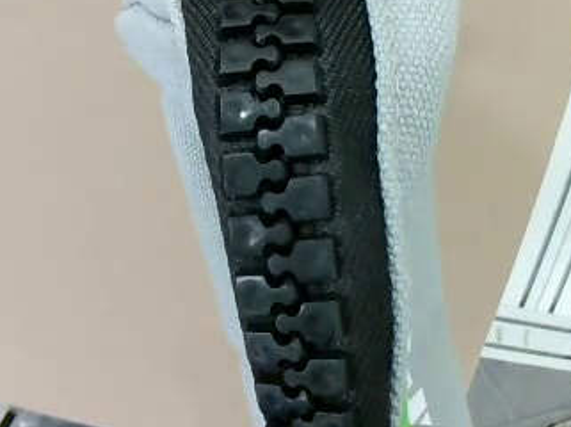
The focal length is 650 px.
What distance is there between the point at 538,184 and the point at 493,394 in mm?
1212

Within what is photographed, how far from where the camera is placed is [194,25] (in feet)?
0.272

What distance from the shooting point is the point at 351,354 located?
7.9 cm

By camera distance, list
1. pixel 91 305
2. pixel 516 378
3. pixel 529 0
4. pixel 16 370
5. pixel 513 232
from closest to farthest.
pixel 529 0
pixel 513 232
pixel 91 305
pixel 16 370
pixel 516 378

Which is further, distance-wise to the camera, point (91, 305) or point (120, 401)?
point (120, 401)

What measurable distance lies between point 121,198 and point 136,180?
0.052 ft

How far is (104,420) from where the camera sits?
1.524 feet

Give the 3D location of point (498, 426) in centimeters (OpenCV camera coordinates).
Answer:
(52.6, 52.9, 148.6)

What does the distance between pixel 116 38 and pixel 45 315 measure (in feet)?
0.661

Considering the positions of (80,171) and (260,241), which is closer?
(260,241)

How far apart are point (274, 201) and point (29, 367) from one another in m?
0.436

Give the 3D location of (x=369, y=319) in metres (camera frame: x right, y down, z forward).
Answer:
(0.011, 0.014, 0.081)

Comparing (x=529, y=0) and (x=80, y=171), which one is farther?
(x=80, y=171)

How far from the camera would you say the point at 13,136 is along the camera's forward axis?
1.240 ft

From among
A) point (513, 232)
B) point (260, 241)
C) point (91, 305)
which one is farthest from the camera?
point (91, 305)

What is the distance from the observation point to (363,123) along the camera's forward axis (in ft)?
0.262

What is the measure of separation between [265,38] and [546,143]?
12.59 inches

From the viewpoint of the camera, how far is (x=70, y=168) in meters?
0.384

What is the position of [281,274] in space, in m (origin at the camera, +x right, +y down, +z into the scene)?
(0.000, 0.007, 0.079)

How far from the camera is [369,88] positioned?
8.1cm

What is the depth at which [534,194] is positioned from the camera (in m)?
0.368

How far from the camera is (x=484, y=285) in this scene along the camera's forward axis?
1.296ft
